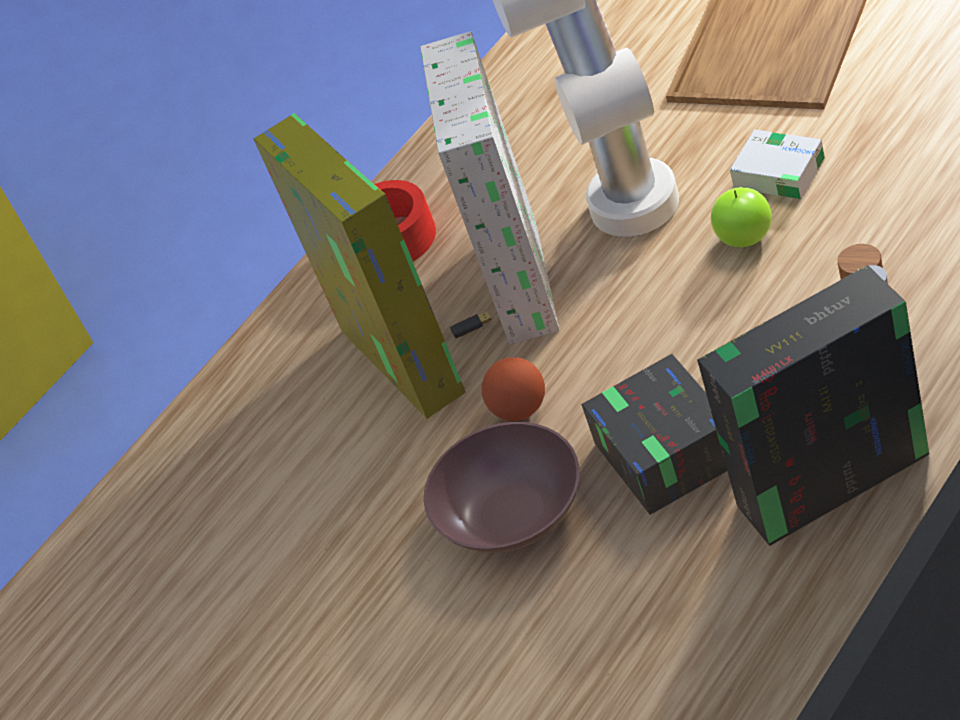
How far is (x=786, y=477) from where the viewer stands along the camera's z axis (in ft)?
5.777

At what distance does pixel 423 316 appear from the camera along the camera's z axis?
6.446 feet

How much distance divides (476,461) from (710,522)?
255 millimetres

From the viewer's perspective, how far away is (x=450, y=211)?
7.442 ft

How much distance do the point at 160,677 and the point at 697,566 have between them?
545 millimetres

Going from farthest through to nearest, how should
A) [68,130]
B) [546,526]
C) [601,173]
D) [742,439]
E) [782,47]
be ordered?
[68,130]
[782,47]
[601,173]
[546,526]
[742,439]

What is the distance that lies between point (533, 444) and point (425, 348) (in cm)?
15.5

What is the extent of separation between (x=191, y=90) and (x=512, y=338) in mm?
1952

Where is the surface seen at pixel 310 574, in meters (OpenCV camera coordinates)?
(-0.172, 0.218, 1.941)

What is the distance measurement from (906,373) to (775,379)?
151 millimetres

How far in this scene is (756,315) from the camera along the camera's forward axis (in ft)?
6.631

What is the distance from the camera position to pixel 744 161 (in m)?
2.146

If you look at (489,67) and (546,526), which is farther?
(489,67)

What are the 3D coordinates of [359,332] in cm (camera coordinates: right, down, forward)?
(-13.2, -3.0, 208.8)

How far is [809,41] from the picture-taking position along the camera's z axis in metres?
2.301

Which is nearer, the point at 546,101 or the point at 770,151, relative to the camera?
the point at 770,151

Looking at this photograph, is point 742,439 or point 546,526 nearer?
point 742,439

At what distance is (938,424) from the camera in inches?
73.15

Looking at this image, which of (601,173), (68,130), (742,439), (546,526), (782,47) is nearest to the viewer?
(742,439)

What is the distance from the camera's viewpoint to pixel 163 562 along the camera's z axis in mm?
2007

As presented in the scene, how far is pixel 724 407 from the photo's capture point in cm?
170.1

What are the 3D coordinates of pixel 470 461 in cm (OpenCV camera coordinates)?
(-1.0, 10.4, 195.3)

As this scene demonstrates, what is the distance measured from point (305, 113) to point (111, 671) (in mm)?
1947
